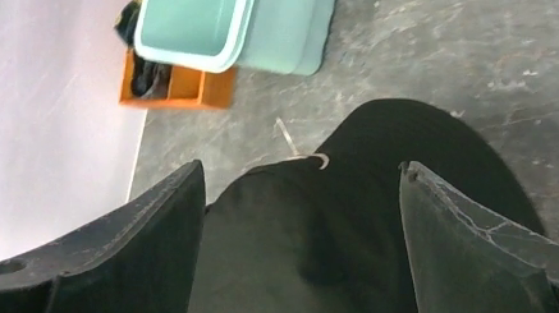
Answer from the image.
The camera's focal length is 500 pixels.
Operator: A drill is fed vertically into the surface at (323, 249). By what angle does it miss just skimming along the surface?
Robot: 32 degrees
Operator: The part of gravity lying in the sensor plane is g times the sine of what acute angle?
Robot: 48 degrees
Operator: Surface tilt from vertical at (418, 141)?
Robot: 43 degrees
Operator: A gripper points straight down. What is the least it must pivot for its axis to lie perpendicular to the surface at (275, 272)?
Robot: 12 degrees
